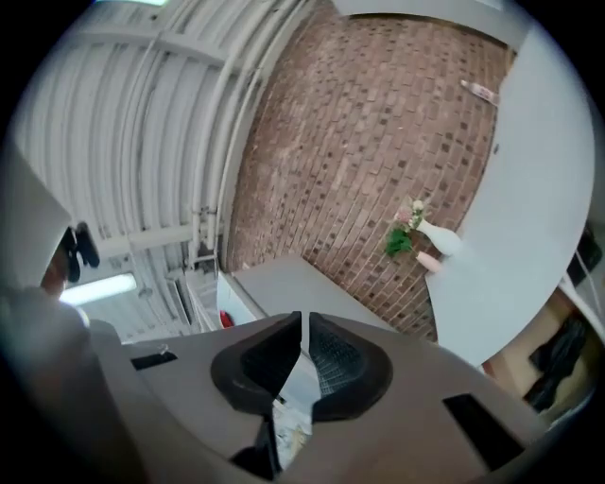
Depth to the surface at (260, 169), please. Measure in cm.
roughly 113.5 cm
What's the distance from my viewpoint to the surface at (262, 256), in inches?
roughly 52.9 in
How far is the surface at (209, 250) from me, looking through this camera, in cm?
roughly 166.9 cm
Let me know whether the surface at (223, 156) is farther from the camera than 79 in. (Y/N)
N
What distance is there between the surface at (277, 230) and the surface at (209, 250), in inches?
roughly 46.3 in
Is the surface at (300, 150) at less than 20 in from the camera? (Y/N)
N
